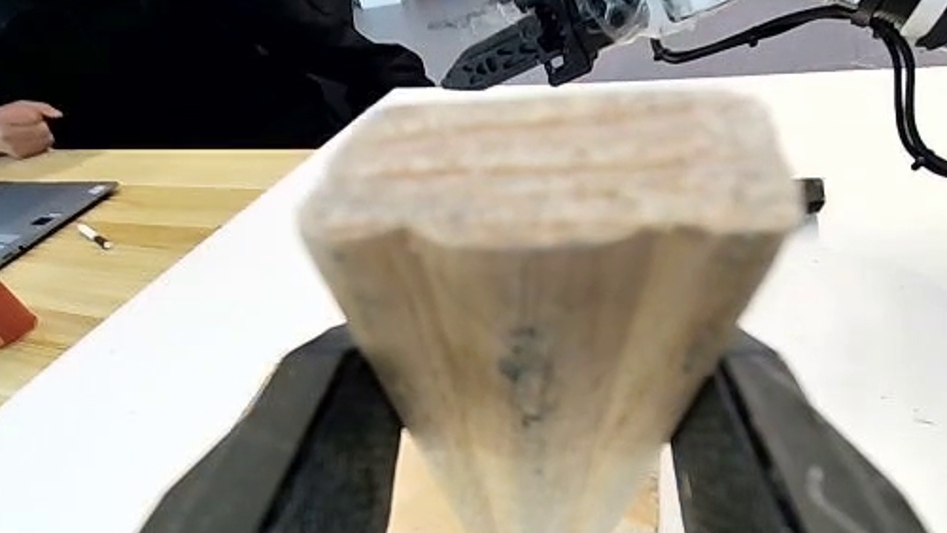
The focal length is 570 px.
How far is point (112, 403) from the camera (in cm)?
38.0
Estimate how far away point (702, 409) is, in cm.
7.3
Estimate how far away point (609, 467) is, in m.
0.089
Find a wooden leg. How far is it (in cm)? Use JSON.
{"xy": [543, 263], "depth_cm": 5.8}
